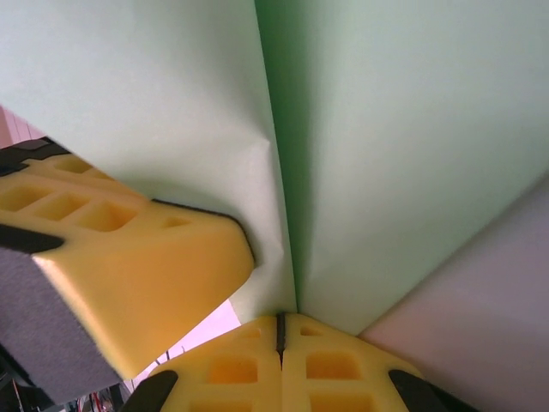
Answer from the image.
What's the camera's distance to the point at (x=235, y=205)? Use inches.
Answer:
2.9 inches.
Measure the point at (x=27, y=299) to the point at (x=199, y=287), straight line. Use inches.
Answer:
1.3 inches.
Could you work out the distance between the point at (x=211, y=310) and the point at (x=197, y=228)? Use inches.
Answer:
0.8 inches.
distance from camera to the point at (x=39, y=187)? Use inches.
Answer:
3.2 inches.
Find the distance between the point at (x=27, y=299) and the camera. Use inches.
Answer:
2.6 inches.
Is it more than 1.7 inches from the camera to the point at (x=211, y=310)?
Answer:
Yes.
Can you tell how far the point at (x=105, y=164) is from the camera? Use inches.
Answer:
2.6 inches.
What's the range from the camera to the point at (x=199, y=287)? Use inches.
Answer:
2.9 inches.
